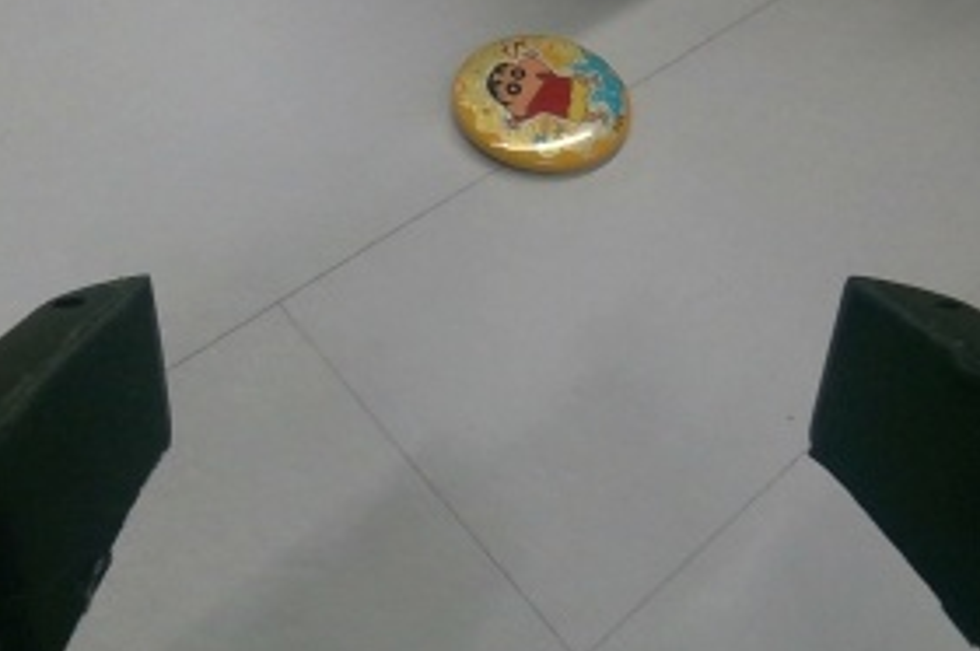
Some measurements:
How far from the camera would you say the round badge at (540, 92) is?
18.1 cm
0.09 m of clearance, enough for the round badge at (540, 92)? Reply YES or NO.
YES
